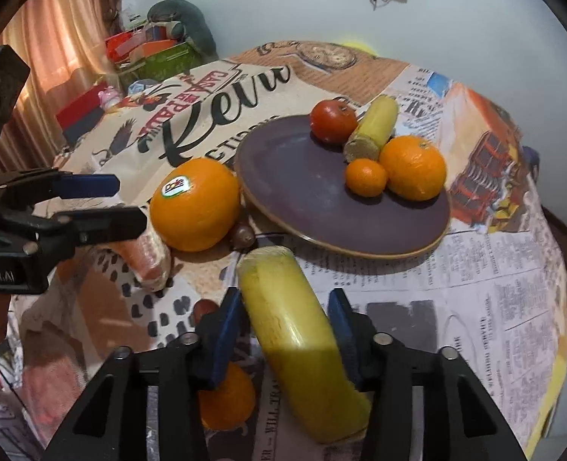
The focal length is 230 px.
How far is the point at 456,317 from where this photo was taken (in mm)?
123

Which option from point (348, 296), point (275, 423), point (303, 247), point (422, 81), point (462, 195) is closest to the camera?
point (275, 423)

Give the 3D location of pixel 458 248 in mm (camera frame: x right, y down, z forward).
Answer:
(144, 13, 152)

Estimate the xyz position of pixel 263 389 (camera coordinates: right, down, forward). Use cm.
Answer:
(-1.1, 8.5, 10.4)

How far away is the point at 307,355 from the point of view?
8.8 centimetres

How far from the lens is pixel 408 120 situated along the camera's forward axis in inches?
10.57

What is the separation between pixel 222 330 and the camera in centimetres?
8.2

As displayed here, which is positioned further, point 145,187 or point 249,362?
point 145,187

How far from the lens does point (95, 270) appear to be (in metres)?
0.147

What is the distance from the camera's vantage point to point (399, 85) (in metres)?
0.336

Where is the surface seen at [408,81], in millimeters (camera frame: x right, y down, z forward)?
(246, -296, 343)

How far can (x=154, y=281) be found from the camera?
0.137 metres

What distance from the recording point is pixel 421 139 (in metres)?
0.168

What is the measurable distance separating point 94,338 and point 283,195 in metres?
0.178

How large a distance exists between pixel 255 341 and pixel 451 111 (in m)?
0.419

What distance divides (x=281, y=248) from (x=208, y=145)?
0.173 metres

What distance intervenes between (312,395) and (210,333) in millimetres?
50

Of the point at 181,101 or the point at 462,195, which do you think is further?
the point at 181,101

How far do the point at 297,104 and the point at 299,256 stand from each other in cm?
24.3

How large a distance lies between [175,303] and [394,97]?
41.4 centimetres

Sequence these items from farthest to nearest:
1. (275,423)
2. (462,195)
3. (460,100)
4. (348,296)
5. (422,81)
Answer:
(422,81) > (460,100) > (462,195) > (348,296) > (275,423)

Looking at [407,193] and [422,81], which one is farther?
[422,81]

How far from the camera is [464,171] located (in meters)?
0.203
